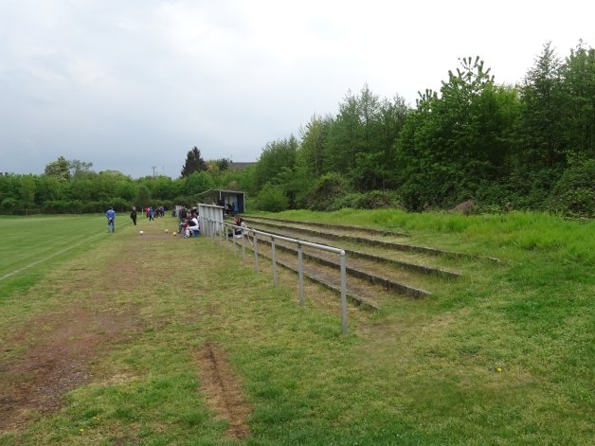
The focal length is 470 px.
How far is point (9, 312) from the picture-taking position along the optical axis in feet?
27.7

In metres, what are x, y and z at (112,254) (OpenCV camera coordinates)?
(-6.86, 1.16, 17.68)

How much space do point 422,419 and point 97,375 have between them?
351 cm

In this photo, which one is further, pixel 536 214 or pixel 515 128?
pixel 515 128

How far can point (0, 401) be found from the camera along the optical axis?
4.63m

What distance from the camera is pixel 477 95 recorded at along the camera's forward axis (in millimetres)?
26831

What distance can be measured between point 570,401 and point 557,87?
890 inches

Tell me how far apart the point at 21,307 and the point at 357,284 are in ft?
20.5

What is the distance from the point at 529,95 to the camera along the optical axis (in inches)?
923

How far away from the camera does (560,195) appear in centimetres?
1828

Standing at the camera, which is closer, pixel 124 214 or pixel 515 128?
pixel 515 128

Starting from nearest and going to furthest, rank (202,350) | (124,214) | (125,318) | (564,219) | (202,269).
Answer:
(202,350), (125,318), (564,219), (202,269), (124,214)

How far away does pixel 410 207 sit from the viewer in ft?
93.7

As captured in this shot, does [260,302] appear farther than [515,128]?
No

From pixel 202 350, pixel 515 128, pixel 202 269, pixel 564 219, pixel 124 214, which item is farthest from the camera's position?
pixel 124 214

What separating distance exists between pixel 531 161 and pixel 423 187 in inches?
258

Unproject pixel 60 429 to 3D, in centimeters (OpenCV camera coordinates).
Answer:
(-193, 168, 389)

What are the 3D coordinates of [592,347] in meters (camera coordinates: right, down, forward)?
(2.70, 1.14, 4.31)

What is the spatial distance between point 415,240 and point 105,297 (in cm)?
677

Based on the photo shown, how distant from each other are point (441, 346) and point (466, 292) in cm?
177

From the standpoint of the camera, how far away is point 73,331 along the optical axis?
23.3 ft

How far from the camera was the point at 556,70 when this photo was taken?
74.4 feet

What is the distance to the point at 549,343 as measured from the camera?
4580mm
